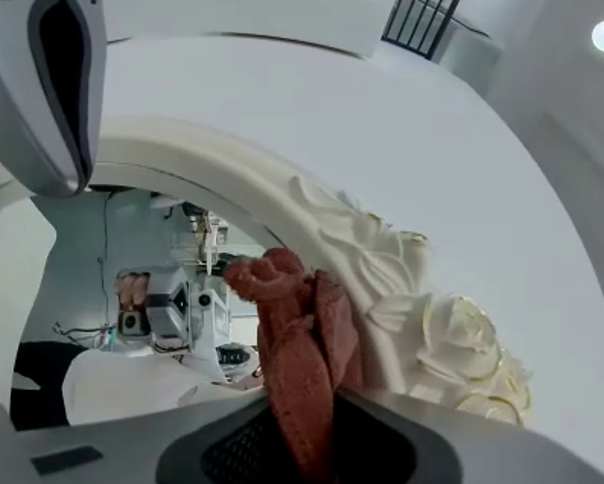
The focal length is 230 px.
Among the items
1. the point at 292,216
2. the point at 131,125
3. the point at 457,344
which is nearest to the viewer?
the point at 457,344

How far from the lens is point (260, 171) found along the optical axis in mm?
168

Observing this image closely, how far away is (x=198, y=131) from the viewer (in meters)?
0.190

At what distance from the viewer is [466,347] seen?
0.284ft

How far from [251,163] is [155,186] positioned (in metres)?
0.114

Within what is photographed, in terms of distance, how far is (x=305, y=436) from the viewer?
0.223ft

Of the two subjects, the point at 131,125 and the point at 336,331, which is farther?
the point at 131,125

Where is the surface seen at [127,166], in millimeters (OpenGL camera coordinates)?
(-172, 77, -197)

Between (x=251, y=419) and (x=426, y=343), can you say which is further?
(x=426, y=343)

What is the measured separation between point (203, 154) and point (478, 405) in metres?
0.235

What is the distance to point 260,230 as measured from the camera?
17.7 cm

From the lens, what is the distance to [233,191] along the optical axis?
0.568ft

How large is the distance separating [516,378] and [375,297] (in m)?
0.089

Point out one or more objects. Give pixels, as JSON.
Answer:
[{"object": "mirror", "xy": [122, 312]}]

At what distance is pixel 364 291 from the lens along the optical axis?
0.119 meters

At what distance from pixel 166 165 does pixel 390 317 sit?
8.31 inches

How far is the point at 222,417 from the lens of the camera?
0.065 meters

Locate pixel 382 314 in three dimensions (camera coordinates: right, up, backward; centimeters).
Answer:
(4.2, -3.7, -11.1)
